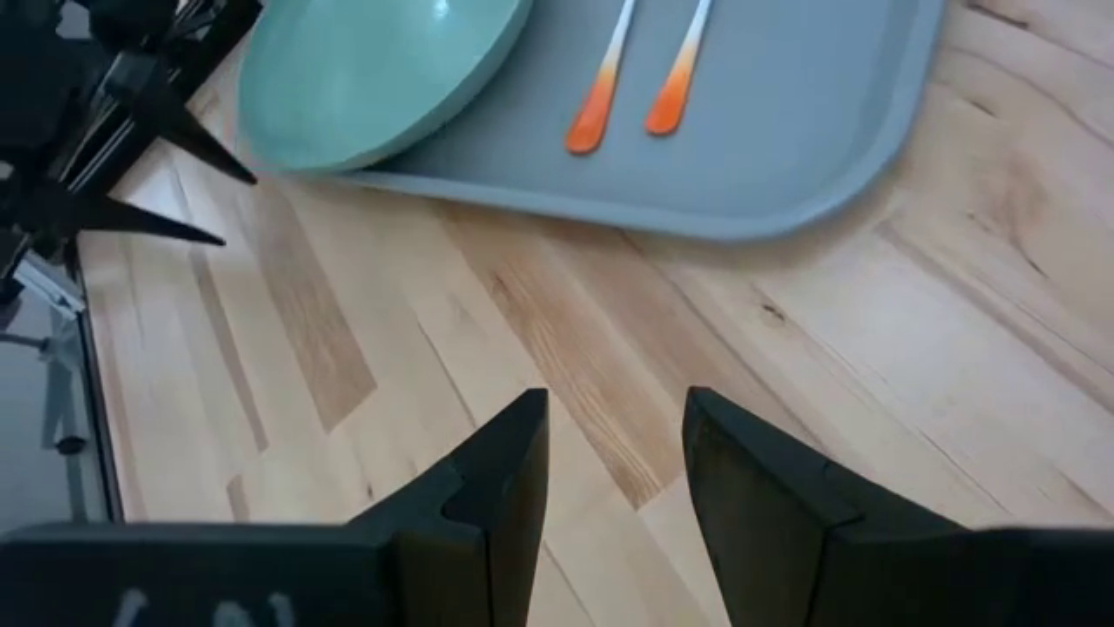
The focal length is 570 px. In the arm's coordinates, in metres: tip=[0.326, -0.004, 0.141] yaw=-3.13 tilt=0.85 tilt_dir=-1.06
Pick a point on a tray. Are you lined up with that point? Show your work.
Tray: pixel (787, 140)
Spot straight below the gripper: (762, 477)
Error right in the picture ≈ 0.031 m
Error up in the picture ≈ 0.150 m
Picture right, in the arm's axes = (cos(yaw), sin(yaw)) = (cos(-3.13), sin(-3.13)) = (-1.000, -0.012)
Picture up, in the arm's axes = (-sin(yaw), cos(yaw)) = (0.012, -1.000)
Move = error right × picture right + error up × picture up = 0.031 × (-1.000, -0.012) + 0.150 × (0.012, -1.000) = (-0.029, -0.150) m
New position = tip + move = (0.326, -0.004) + (-0.029, -0.150) = (0.297, -0.154) m
Distance to move = √((-0.029)² + (-0.150)²) = 0.153 m
Lined up (within 0.02 m)? 0.153 ≥ 0.02, so no
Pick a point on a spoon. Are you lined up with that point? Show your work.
Spoon: pixel (589, 124)
Spot straight below the gripper: (762, 477)
Error right in the picture ≈ -0.068 m
Error up in the picture ≈ 0.189 m
Picture right, in the arm's axes = (cos(yaw), sin(yaw)) = (cos(-3.13), sin(-3.13)) = (-1.000, -0.012)
Picture up, in the arm's axes = (-sin(yaw), cos(yaw)) = (0.012, -1.000)
Move = error right × picture right + error up × picture up = -0.068 × (-1.000, -0.012) + 0.189 × (0.012, -1.000) = (0.070, -0.188) m
New position = tip + move = (0.326, -0.004) + (0.070, -0.188) = (0.396, -0.192) m
Distance to move = √(0.070² + (-0.188)²) = 0.201 m
Lined up (within 0.02 m)? 0.201 ≥ 0.02, so no
